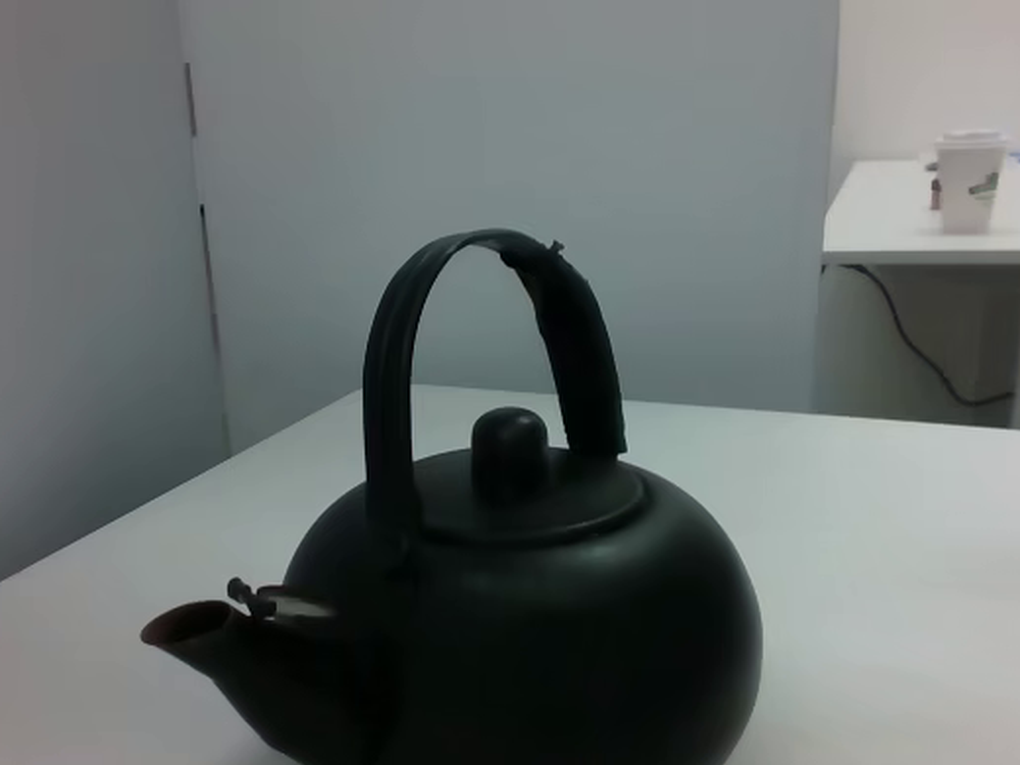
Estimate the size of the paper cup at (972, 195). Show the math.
Real size ≈ 12.6 cm
Edges: (972, 132), (972, 232)
Apparent size = 232 − 132 = 100 px
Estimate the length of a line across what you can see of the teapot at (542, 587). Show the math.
Real size ≈ 12.2 cm
Edges: (365, 461), (742, 729)
Apparent size = √((742 − 365)² + (729 − 461)²) = 463 px
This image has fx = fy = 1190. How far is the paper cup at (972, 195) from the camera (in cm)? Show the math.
Depth = focal length × real size / apparent size = 1190 × 12.6 / 100 = 149.9 cm
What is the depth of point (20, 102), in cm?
56.6
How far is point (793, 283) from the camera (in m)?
0.71
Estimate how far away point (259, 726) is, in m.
0.27
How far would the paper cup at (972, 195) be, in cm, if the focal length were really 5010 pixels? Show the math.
Depth = focal length × real size / apparent size = 5010 × 12.6 / 100 = 631.3 cm
